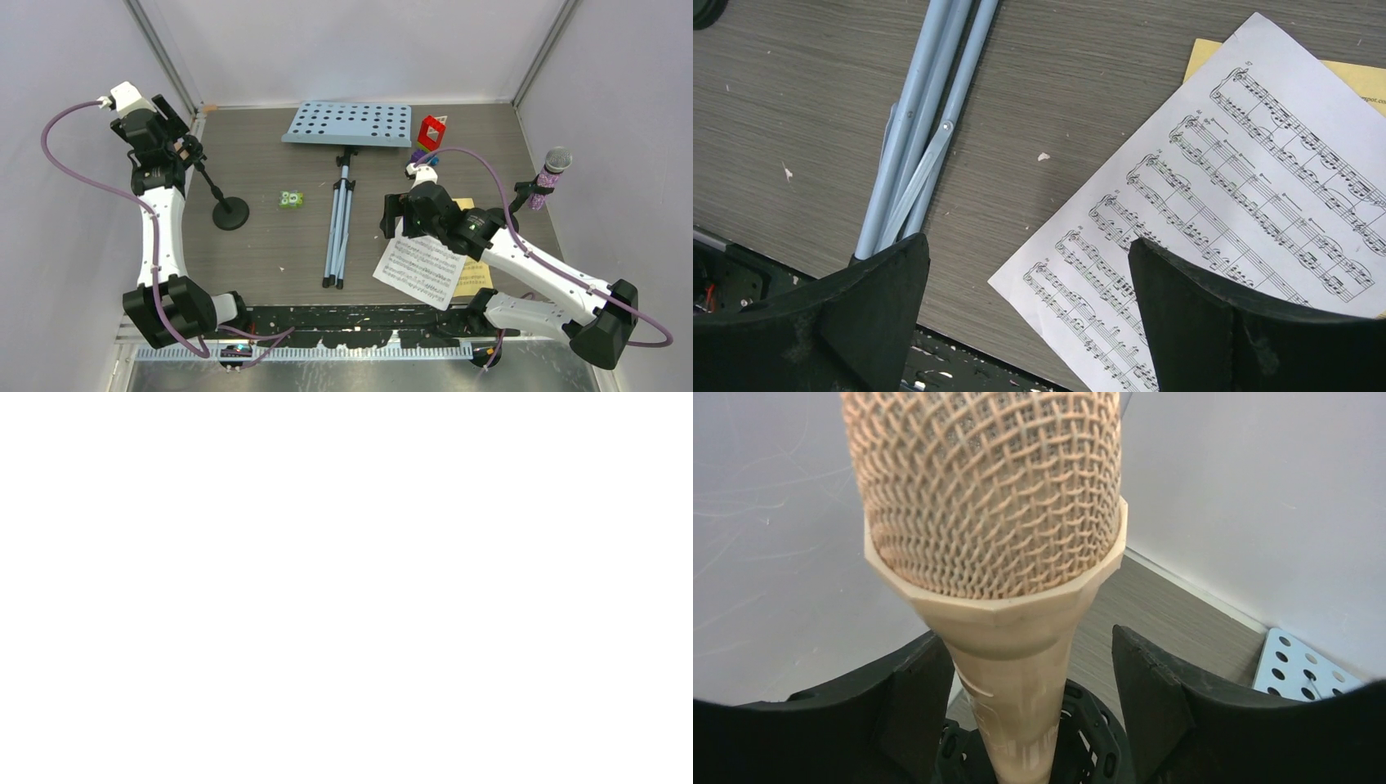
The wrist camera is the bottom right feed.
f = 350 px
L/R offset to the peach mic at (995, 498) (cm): left by 0.4
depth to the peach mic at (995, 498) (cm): 5.5
